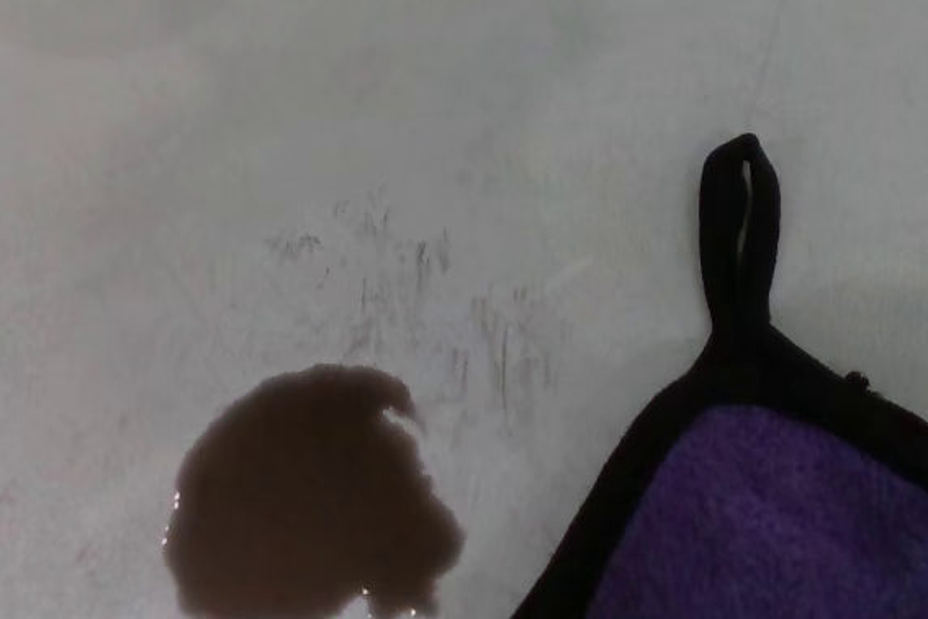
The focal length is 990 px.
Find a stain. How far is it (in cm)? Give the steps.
Position in the image: (310, 497)
Opposite edges: (175, 491), (434, 491)
Size in the image = 434 - 175 = 259 px
Physical size ~ 5.2 cm
Distance from the camera = focal length * physical size / size in the image = 990 * 5.2 / 259 = 19.9 cm
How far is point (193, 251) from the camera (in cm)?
22.3
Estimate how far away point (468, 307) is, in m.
0.218
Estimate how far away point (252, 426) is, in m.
0.208
